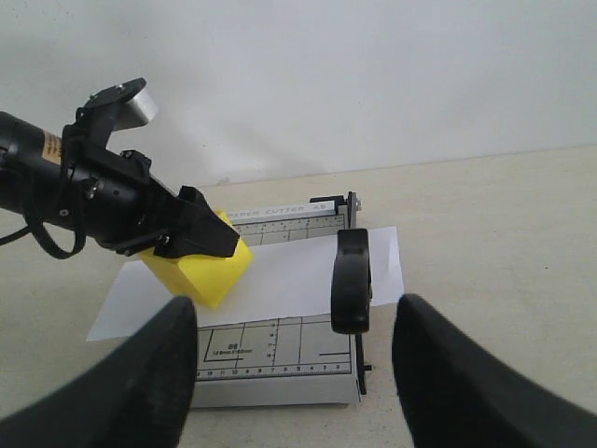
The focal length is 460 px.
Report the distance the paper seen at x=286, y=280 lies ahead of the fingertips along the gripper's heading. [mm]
About 280 mm
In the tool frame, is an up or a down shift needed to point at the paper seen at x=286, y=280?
Down
